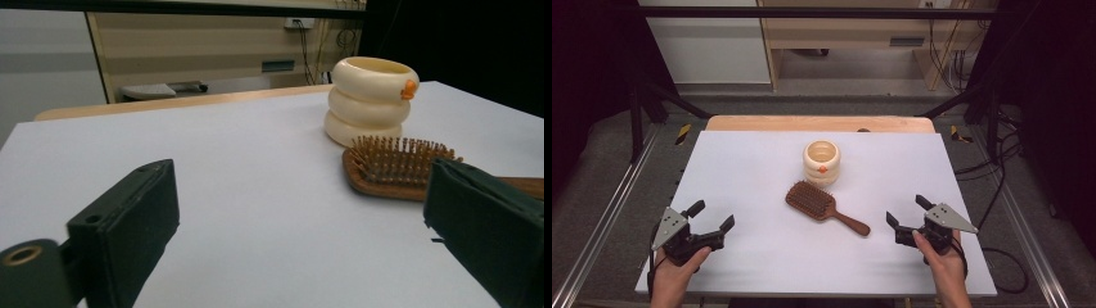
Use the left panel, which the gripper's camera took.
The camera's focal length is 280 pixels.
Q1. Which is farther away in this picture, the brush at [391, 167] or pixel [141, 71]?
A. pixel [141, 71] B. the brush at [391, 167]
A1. A

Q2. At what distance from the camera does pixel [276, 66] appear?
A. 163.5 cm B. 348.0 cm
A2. A

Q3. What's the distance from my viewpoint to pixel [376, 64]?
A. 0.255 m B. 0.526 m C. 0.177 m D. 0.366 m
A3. D

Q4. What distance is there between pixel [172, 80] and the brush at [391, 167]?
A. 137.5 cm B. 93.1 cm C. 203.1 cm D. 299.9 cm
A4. A

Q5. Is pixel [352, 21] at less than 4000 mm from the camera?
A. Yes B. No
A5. A

